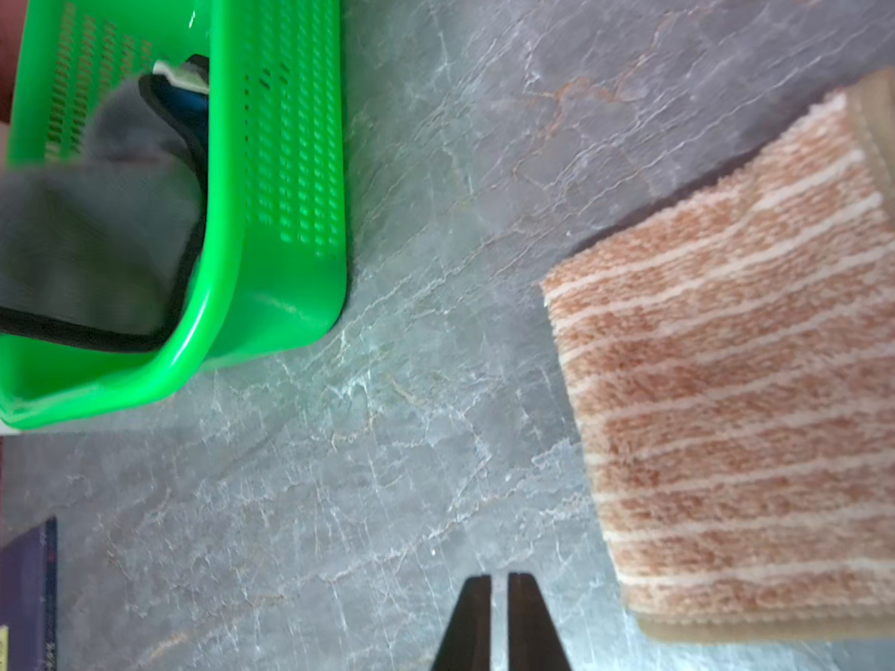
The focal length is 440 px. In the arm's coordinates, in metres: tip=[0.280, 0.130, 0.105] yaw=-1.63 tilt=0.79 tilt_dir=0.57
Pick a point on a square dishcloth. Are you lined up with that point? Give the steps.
Square dishcloth: pixel (781, 403)
Going straight down, the gripper lands at: (596, 535)
Gap right in the picture ≈ 0.059 m
Gap up in the picture ≈ 0.044 m
Picture right, in the arm's axes = (cos(yaw), sin(yaw)) = (cos(-1.63), sin(-1.63)) = (-0.059, -0.998)
Picture up, in the arm's axes = (-sin(yaw), cos(yaw)) = (0.998, -0.059)
Move = gap right * picture right + gap up * picture up = 0.059 * (-0.059, -0.998) + 0.044 * (0.998, -0.059) = (0.040, -0.061) m
Goal = tip + move = (0.280, 0.130) + (0.040, -0.061) = (0.320, 0.069) m
Length of the move = sqrt(0.040^2 + (-0.061)^2) = 0.073 m
Lined up (within 0.02 m)? 0.073 >= 0.02, so no
